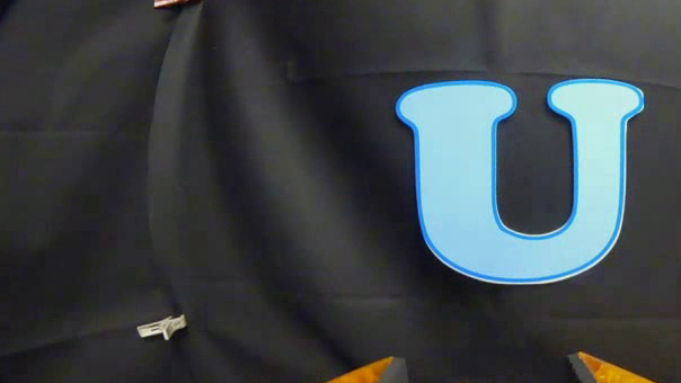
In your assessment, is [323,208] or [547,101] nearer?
[547,101]

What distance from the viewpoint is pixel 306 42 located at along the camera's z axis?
0.575 meters

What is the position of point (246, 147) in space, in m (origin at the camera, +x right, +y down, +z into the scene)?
(-0.173, -0.088, 0.631)

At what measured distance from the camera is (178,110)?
2.295 feet

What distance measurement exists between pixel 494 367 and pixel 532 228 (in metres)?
0.262

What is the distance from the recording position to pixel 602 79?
365mm

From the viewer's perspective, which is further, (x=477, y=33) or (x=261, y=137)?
(x=261, y=137)

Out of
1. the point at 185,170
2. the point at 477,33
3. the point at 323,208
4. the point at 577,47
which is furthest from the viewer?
the point at 185,170

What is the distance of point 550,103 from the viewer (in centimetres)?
40.2

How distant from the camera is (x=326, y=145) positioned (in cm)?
57.0

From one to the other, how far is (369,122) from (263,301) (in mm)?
411

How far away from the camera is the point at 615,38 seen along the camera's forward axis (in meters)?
0.349

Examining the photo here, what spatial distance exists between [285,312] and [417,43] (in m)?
0.554

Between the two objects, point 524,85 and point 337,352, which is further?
point 337,352

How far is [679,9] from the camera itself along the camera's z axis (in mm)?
287

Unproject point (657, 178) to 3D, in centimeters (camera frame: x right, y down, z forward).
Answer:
(40.1, -2.7, 33.2)

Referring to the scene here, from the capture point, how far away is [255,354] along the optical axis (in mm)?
669

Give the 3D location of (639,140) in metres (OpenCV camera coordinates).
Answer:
(0.376, -0.086, 0.343)

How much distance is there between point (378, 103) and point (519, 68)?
210 mm

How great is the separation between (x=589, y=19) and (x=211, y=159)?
690 mm

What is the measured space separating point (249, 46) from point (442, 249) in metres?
0.541

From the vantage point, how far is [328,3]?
1.815ft

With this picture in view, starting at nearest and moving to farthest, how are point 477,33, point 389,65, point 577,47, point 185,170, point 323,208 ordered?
point 577,47
point 477,33
point 389,65
point 323,208
point 185,170
